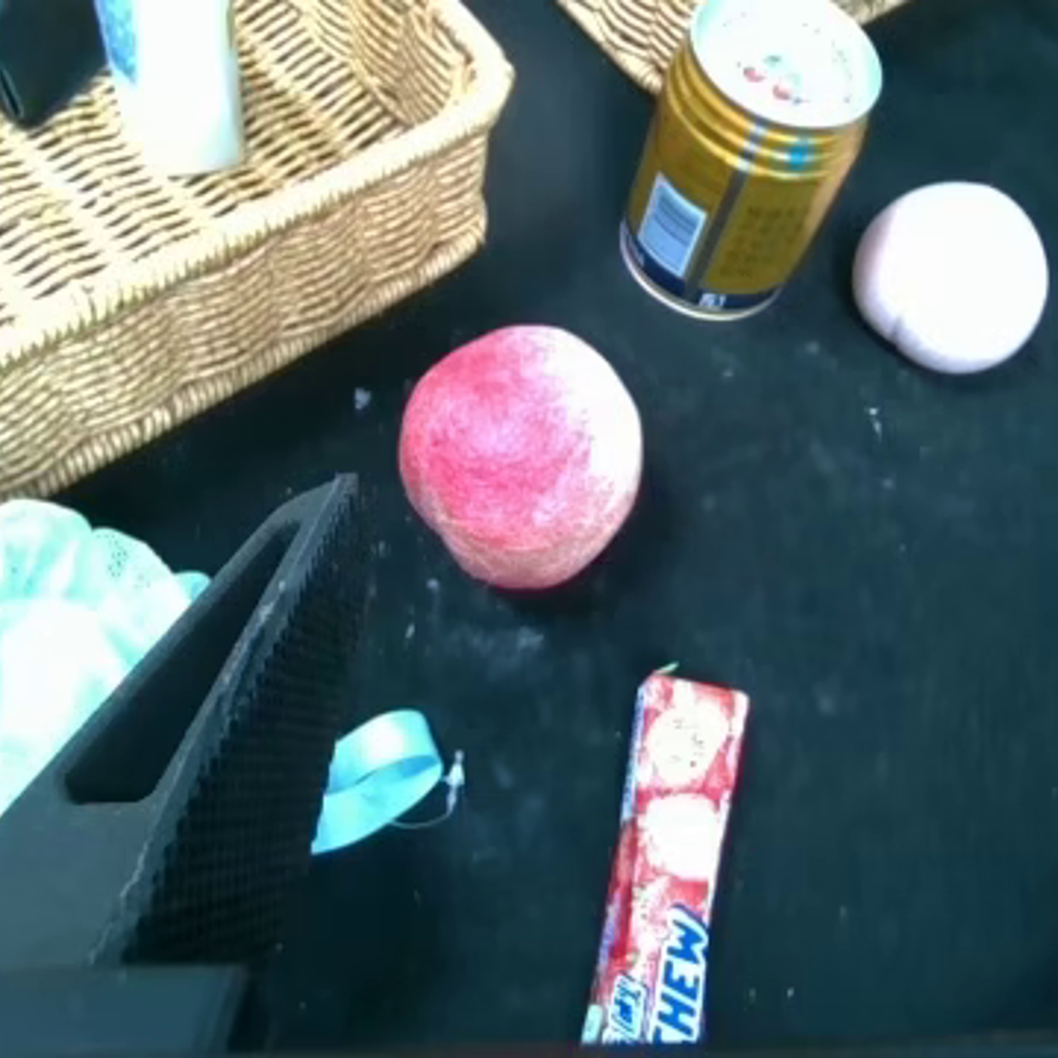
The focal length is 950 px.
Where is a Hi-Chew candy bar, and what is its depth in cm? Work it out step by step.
Position in the image: (692, 715)
Endpoints: (614, 856), (716, 872)
Size in the image = sqrt((716 - 614)^2 + (872 - 856)^2) = 103 px
True size ≈ 2.7 cm
Depth = focal length * true size / size in the image = 950 * 2.7 / 103 = 24.9 cm
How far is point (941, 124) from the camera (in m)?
0.417
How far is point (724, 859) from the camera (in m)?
0.270
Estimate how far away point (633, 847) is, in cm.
25.1
